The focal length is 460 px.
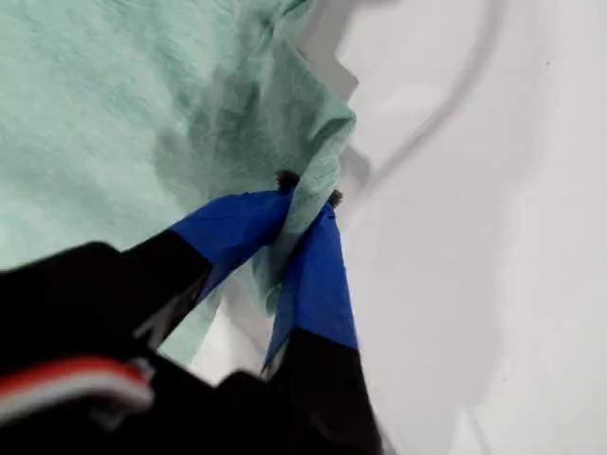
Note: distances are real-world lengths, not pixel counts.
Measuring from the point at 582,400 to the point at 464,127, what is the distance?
17.2 centimetres

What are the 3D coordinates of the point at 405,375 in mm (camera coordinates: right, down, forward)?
(64, 91, 288)

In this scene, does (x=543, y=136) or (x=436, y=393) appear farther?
(x=436, y=393)

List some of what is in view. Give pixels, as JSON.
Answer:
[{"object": "tshirt", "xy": [115, 114]}]

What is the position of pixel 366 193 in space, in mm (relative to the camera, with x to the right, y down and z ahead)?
(34, -18, 243)

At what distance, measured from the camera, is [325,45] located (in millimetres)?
217

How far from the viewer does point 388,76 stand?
0.710 ft

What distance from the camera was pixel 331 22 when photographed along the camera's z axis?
21.1 centimetres

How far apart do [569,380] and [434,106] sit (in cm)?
16.9

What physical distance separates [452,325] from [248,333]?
12.4 centimetres

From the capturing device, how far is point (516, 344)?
0.853 feet

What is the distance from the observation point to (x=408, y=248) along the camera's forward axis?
0.252 m

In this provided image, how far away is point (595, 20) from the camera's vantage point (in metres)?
0.188

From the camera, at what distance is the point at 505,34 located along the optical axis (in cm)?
19.8

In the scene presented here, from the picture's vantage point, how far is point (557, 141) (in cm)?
21.1

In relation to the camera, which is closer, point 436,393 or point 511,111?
point 511,111

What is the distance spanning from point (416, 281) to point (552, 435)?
4.96 inches
